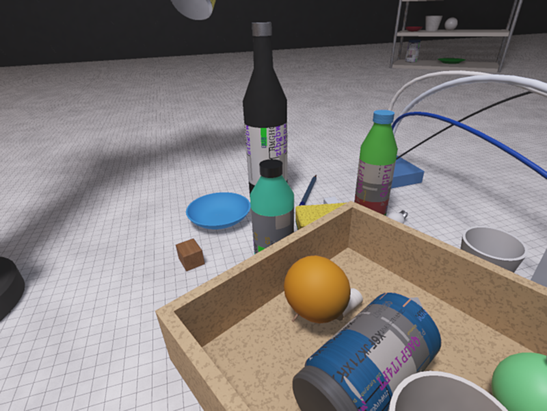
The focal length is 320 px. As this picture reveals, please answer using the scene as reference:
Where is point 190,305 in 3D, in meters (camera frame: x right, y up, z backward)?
(-0.082, -0.098, -0.318)

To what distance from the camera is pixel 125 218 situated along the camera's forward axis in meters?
0.59

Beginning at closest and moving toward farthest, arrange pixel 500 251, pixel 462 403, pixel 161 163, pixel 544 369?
1. pixel 462 403
2. pixel 544 369
3. pixel 500 251
4. pixel 161 163

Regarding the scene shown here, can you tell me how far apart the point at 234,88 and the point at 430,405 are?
154.5 cm

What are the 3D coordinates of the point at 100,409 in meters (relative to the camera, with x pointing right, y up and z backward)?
(-0.162, -0.191, -0.303)

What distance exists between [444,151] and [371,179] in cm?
42.8

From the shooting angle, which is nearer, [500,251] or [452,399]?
[452,399]

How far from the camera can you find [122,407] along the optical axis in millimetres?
304

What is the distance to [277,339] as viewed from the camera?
1.180 ft

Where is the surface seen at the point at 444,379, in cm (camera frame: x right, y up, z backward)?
(11.7, -11.9, -22.2)

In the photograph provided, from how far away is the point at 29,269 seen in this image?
477 mm

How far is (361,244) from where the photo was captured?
47.1 cm

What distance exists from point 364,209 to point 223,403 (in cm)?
30.4

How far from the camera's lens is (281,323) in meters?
0.38

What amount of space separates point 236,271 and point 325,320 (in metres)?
0.11

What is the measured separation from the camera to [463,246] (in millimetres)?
387

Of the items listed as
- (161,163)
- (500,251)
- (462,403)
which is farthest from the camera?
(161,163)

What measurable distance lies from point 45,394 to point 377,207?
48.6cm

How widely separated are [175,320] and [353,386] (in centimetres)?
16.3

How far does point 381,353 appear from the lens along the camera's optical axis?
0.865 ft

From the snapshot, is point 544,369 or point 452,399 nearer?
point 452,399

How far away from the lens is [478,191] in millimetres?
639

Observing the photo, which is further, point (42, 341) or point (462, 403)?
point (42, 341)
